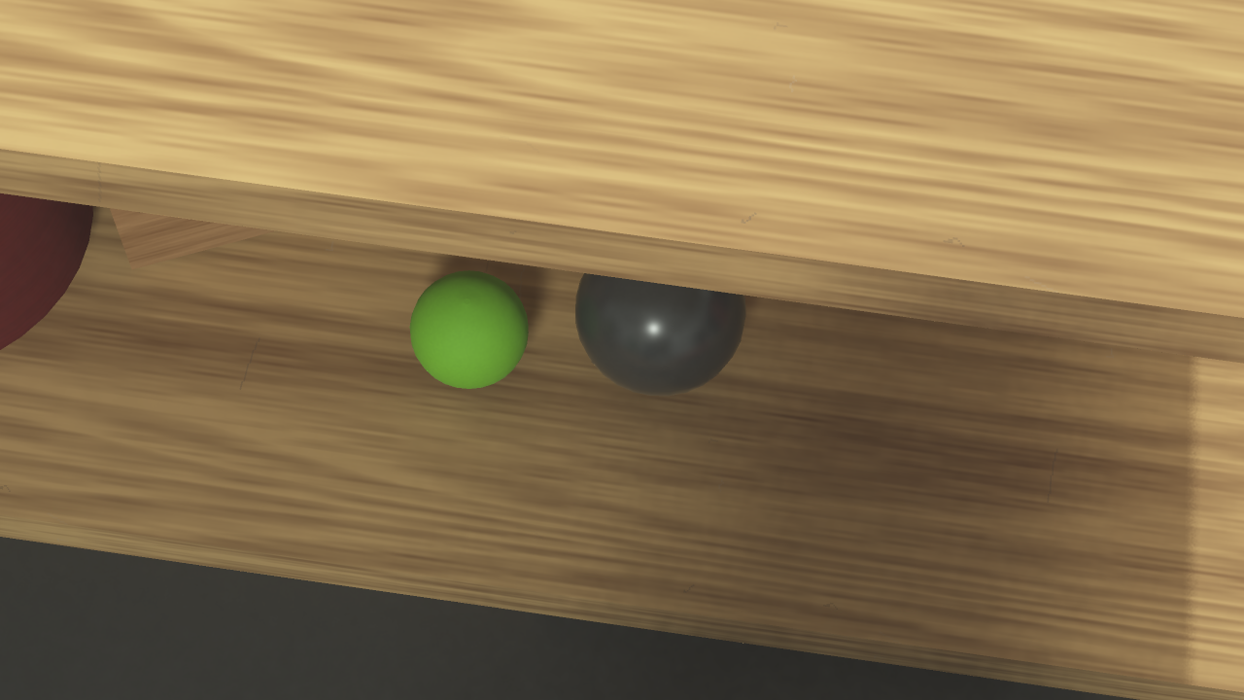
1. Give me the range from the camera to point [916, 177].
13.2 in
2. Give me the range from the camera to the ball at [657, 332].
18.4 in
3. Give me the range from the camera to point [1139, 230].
13.1 in
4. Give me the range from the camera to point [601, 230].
12.9 in
